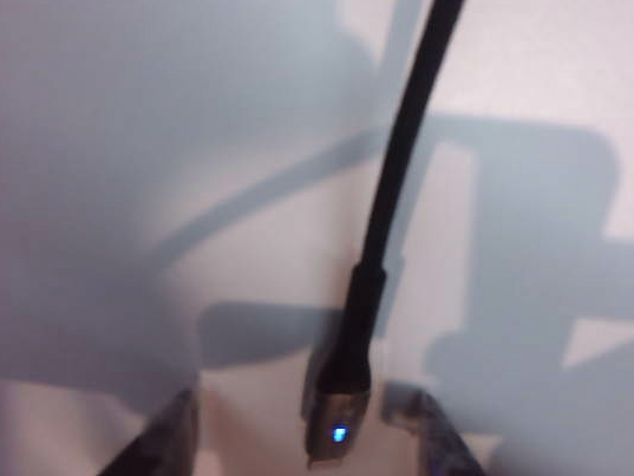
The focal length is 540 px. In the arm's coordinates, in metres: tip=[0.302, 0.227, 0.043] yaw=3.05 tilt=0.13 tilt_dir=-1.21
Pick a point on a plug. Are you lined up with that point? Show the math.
Plug: pixel (341, 406)
Where the gripper would land: (309, 388)
Offset right in the picture ≈ 0.006 m
Offset up in the picture ≈ -0.002 m
Picture right, in the arm's axes = (cos(yaw), sin(yaw)) = (cos(3.05), sin(3.05)) = (-0.996, 0.091)
Picture up, in the arm's axes = (-sin(yaw), cos(yaw)) = (-0.091, -0.996)
Move = offset right × picture right + offset up × picture up = 0.006 × (-0.996, 0.091) + (-0.002) × (-0.091, -0.996) = (-0.006, 0.003) m
Goal = tip + move = (0.302, 0.227) + (-0.006, 0.003) = (0.296, 0.230) m
Distance to move = √((-0.006)² + 0.003²) = 0.007 m
Lined up (within 0.02 m)? 0.007 < 0.02, so yes
